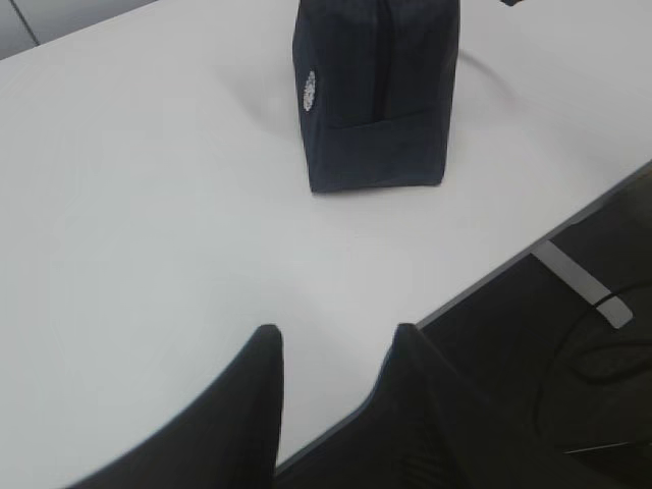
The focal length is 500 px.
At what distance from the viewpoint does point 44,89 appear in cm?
59.9

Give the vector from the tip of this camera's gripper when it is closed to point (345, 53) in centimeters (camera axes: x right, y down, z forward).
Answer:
(1.1, -15.7, 23.1)

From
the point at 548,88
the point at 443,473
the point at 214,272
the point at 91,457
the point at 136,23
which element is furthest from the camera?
the point at 136,23

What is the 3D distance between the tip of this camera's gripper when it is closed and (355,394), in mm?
260

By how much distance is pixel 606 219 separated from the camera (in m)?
1.300

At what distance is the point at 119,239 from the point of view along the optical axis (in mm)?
459

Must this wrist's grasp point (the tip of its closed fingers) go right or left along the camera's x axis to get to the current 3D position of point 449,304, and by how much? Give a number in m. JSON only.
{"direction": "right", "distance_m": 0.098}

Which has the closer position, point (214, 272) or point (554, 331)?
point (214, 272)

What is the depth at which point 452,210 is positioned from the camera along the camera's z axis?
45.1cm

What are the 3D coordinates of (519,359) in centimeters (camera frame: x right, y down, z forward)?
(42.8, 29.2, 111.9)

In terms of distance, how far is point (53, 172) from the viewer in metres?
0.515

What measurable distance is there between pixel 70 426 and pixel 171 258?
0.486 ft

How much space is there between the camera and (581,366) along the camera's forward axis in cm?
110.2

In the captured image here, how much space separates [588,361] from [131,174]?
1037 millimetres

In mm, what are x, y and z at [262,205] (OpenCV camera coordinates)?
(-60, -21, 470)

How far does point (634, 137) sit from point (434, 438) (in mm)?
509

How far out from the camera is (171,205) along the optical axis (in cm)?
47.8

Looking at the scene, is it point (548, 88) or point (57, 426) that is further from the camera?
point (548, 88)

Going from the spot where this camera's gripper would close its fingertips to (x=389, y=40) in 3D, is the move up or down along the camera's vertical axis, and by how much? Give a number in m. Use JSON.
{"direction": "up", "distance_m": 0.163}

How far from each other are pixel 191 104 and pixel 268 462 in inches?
20.37

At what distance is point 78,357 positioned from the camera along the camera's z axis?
1.293 ft

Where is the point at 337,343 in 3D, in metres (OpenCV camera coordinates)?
(0.009, 0.090, 0.387)

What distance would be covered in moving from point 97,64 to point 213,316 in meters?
0.394

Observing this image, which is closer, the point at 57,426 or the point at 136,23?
the point at 57,426

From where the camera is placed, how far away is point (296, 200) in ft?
1.543

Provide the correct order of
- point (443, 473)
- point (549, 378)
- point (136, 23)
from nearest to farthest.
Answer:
point (443, 473), point (136, 23), point (549, 378)

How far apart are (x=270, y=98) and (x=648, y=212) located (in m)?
1.170
